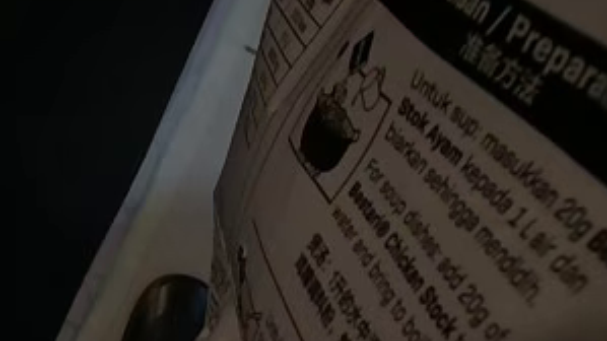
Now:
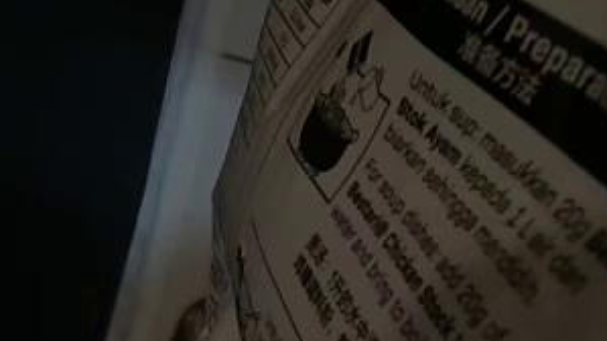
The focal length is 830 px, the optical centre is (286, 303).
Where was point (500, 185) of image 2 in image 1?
moved
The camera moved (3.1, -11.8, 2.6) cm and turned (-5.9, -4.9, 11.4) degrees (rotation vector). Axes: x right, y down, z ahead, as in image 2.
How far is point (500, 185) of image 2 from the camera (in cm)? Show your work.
Match in image 1: it moved, so can't triangulate
Estimated depth ≈ 6.9 cm
